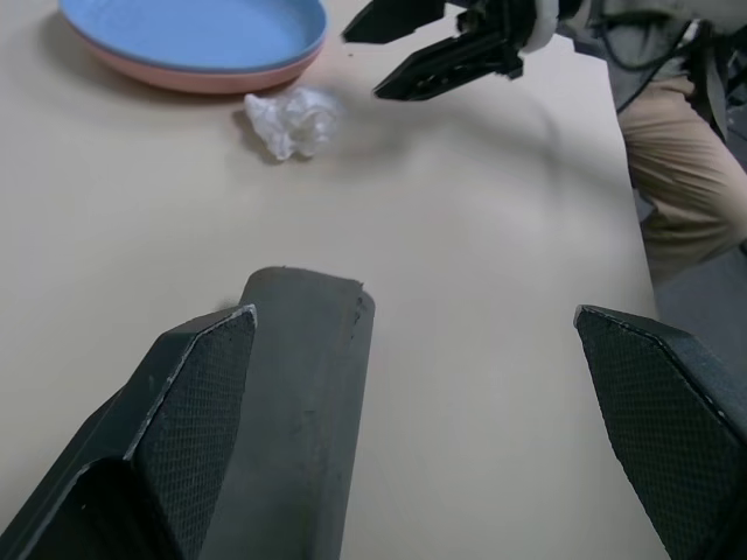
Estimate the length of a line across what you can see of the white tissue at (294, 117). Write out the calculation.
Real span ≈ 4.1 cm
Edges: (290, 90), (300, 153)
Span in the image = sqrt((300 - 290)^2 + (153 - 90)^2) = 64 px
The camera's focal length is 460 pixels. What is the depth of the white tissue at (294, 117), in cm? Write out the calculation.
Distance from the camera = focal length * real span / span in the image = 460 * 4.1 / 64 = 29.5 cm
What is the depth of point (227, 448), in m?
0.083
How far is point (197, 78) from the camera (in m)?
0.303
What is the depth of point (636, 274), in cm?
29.2
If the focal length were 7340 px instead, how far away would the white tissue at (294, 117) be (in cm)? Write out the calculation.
Distance from the camera = focal length * real span / span in the image = 7340 * 4.1 / 64 = 470.2 cm
